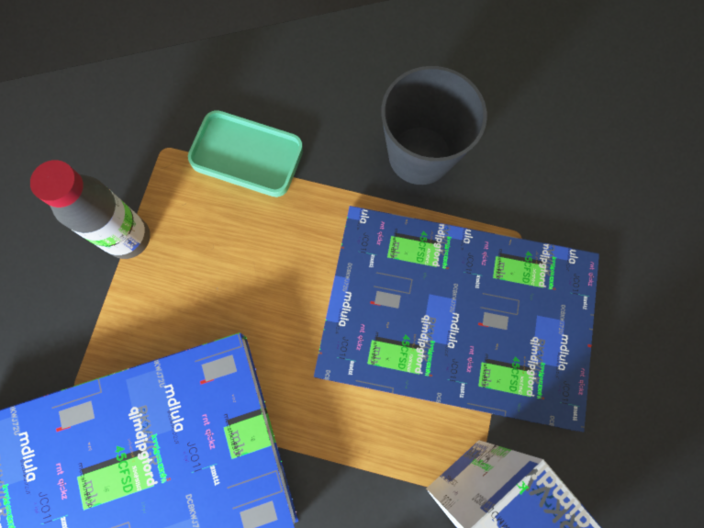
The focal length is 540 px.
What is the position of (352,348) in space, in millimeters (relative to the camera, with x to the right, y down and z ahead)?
(1, 73, 463)

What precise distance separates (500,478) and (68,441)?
0.326 meters

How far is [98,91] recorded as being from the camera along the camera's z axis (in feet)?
1.747

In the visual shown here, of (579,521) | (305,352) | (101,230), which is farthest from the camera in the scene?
(305,352)

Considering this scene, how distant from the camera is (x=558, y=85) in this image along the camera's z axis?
544mm

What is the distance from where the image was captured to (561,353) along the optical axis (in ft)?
1.526

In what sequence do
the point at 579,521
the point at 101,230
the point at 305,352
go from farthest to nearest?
the point at 305,352
the point at 101,230
the point at 579,521

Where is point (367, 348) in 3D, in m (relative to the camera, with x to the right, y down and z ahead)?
(0.013, 0.073, 0.463)

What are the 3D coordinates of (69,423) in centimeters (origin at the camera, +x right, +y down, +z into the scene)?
(-22.4, 12.6, 42.4)

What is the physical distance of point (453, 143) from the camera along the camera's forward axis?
0.507 meters

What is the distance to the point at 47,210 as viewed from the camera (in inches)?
19.74

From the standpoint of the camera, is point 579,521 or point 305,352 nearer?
point 579,521

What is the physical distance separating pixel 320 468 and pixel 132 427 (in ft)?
0.510

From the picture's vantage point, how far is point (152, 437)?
0.423 m

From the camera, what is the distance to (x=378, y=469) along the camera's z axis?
0.452 meters

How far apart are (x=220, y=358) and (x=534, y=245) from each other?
11.52 inches

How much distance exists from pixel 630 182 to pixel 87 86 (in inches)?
21.29

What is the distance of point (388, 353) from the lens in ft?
1.517

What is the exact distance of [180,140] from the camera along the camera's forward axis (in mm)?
521

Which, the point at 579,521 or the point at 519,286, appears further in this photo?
the point at 519,286

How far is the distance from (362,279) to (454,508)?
0.658 feet

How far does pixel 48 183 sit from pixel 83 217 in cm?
3.6
